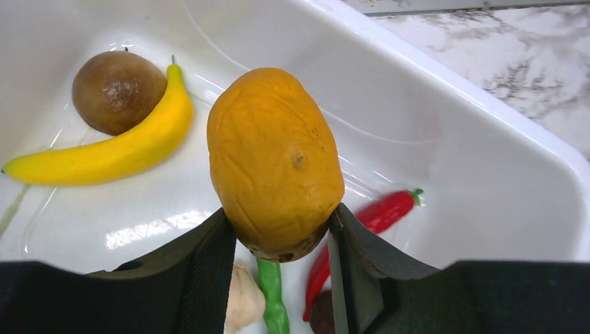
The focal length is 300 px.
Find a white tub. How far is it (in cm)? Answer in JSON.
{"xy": [487, 139], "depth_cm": 20.5}
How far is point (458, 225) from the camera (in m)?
0.286
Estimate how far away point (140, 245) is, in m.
0.269
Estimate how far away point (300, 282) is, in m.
0.293
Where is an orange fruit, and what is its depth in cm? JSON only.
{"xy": [275, 161], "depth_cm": 10.8}
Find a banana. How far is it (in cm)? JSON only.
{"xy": [105, 153], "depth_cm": 24.2}
